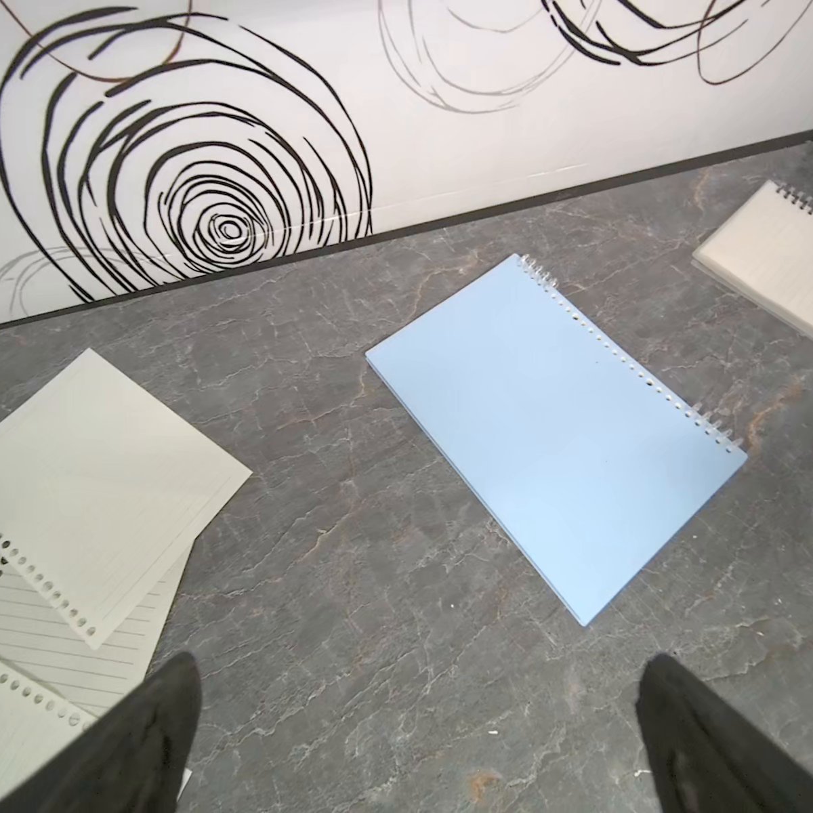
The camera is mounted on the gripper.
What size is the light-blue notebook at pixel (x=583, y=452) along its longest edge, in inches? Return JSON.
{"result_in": 10.4}
